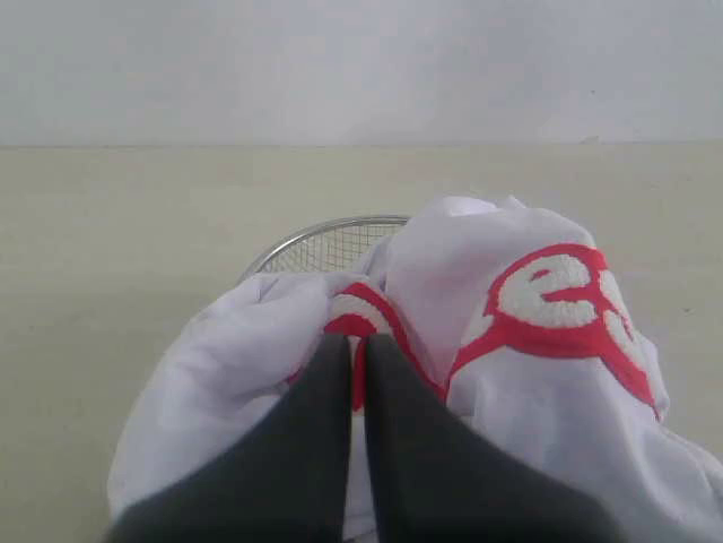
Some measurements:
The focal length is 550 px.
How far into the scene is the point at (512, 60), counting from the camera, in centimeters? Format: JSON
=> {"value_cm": 61.9}
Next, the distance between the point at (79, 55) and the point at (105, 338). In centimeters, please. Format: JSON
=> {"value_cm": 38.3}
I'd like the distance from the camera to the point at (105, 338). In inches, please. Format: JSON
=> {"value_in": 14.6}
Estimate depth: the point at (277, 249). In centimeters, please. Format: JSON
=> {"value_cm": 37.0}
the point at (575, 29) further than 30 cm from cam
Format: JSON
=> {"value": true}
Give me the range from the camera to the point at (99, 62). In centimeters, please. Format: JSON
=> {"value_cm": 61.7}
